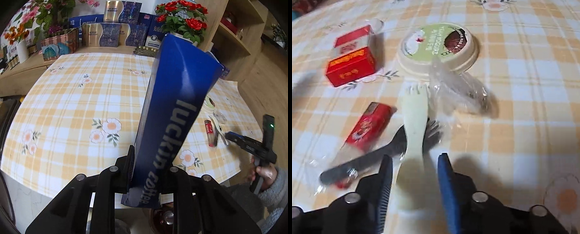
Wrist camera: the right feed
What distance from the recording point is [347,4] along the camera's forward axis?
0.412 metres

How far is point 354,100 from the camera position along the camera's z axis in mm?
199

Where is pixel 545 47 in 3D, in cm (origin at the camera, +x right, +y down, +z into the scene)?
(12.6, -7.6, 19.3)

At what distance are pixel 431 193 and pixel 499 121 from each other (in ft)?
0.248

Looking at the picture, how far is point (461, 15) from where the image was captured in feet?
0.848

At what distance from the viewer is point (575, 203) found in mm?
105

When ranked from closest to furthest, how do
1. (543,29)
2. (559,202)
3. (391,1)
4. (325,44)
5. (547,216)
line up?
1. (547,216)
2. (559,202)
3. (543,29)
4. (325,44)
5. (391,1)

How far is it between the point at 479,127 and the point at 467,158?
28mm

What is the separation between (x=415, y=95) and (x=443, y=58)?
0.044m

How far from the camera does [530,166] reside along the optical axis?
129mm

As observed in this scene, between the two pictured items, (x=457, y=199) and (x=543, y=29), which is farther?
(x=543, y=29)

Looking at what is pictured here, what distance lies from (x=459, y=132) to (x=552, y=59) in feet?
0.429

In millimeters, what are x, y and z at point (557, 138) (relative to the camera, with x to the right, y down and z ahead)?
(96, 17, 136)

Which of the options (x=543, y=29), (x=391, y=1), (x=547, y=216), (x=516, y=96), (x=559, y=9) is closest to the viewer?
(x=547, y=216)

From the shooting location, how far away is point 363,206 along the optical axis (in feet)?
0.236

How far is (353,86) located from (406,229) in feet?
0.536

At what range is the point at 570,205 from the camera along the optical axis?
0.106 metres

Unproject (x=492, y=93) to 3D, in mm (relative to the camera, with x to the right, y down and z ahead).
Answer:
(50, -20, 172)

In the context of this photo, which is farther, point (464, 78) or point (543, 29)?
point (543, 29)

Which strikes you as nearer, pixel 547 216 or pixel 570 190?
pixel 547 216

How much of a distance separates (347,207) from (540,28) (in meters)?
0.270

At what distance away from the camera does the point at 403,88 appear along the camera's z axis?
0.195 metres

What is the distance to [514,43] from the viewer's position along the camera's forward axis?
205 mm
